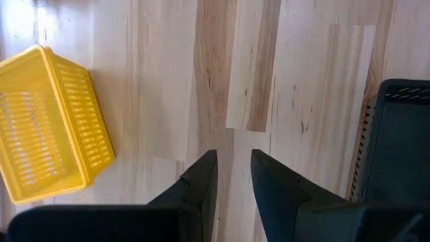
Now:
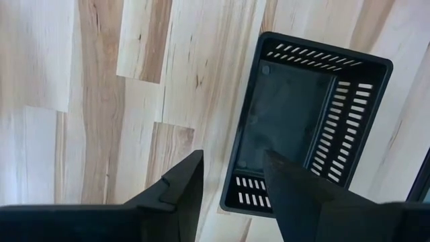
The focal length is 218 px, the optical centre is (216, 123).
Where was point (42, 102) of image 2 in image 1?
[166, 154]
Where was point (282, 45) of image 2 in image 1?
[407, 88]
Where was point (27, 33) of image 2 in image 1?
[157, 100]
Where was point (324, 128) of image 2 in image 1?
out of view
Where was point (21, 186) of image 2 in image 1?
hidden
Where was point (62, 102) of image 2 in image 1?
[181, 154]
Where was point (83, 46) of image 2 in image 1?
[198, 106]
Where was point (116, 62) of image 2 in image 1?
[226, 116]
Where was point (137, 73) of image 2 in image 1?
[244, 124]
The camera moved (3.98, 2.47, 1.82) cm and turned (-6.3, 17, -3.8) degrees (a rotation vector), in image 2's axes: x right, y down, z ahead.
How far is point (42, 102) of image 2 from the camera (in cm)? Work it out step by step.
Match in image 1: (166, 154)
Lens distortion: small
With the camera's turn undone = (166, 154) rotated by (6.3, -17, 3.8) degrees = (90, 126)
Shift in x = 90 - 42 = 48 px
Pixels from centre = 90 - 216 = -126 px
Depth = (focal length * move right - pixels from centre * move ahead) / shift = (218 * 3.98 - (-126) * 1.82) / 48 = (867.64 - (-229.32)) / 48 = 1096.96 / 48 = 22.9 cm
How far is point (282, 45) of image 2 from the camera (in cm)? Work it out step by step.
Match in image 1: (407, 88)
Lens distortion: small
With the camera's turn undone = (407, 88) rotated by (6.3, -17, 3.8) degrees = (319, 80)
Shift in x = 319 - 282 = 37 px
Pixels from centre = 319 - 216 = 103 px
Depth = (focal length * move right - pixels from centre * move ahead) / shift = (218 * 3.98 - 103 * 1.82) / 37 = (867.64 - 187.46) / 37 = 680.18 / 37 = 18.4 cm
